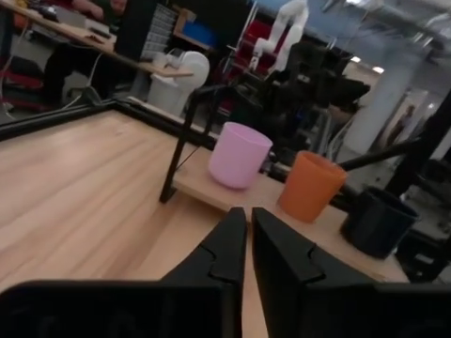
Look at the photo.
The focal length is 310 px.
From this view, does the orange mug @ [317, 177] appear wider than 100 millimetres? Nope
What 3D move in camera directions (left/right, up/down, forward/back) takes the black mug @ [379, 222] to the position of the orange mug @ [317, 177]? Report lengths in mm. left by 105 / up by 72 / back by 10
